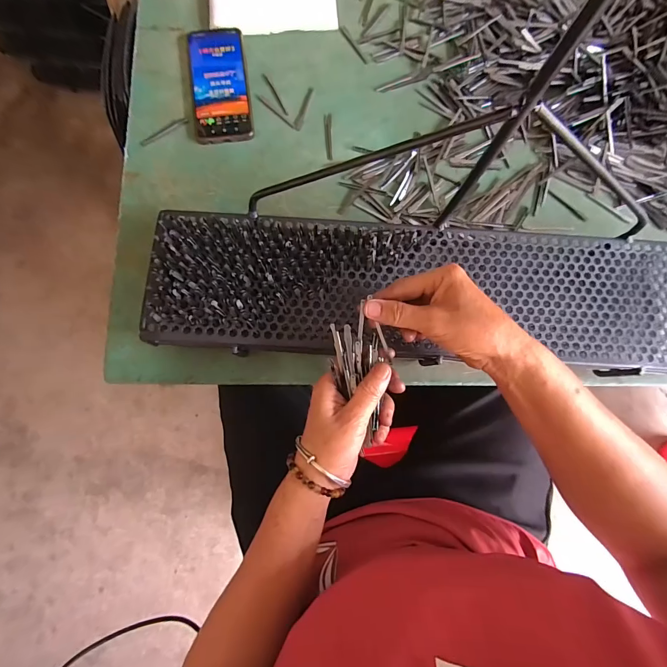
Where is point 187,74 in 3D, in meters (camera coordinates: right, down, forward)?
(-0.198, -0.352, 0.465)

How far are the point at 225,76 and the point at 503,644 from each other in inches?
25.20

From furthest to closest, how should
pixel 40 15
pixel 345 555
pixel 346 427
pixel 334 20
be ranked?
pixel 40 15
pixel 334 20
pixel 345 555
pixel 346 427

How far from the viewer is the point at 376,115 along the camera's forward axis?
476 millimetres

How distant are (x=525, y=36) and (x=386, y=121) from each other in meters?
0.220

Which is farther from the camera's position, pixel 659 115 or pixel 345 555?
pixel 659 115

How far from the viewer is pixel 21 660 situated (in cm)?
92.0

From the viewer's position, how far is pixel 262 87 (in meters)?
0.465

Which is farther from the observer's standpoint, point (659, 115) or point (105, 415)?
point (105, 415)

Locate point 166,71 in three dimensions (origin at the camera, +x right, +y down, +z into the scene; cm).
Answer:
(-22.8, -35.9, 46.9)

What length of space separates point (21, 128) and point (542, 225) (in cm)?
151.7

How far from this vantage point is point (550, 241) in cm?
38.0

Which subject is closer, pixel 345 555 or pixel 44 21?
pixel 345 555

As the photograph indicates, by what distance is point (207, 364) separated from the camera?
1.363 feet

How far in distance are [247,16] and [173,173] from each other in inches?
9.76

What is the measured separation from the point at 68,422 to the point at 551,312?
1.218 meters

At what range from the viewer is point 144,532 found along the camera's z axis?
0.942m

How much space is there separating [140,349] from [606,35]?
740 mm

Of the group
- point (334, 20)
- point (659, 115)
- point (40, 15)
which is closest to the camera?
point (659, 115)

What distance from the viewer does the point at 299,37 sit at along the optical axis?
48.7 cm

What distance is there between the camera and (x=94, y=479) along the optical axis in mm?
975

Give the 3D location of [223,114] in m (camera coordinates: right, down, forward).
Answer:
(-0.146, -0.290, 0.454)

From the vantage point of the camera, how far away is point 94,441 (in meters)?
0.957
